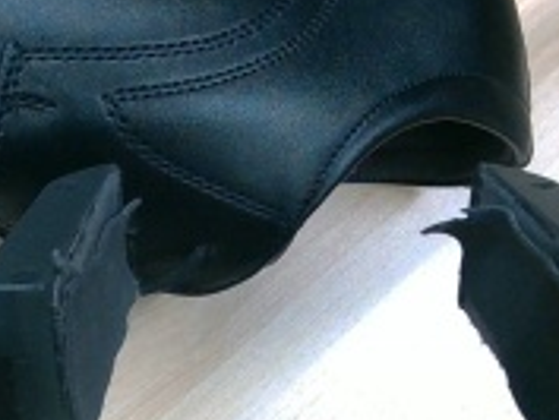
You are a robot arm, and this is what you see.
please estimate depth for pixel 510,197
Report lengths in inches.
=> 3.9 in
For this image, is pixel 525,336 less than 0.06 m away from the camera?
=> nope
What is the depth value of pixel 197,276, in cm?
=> 15.9 cm
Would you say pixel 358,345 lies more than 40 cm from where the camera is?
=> nope
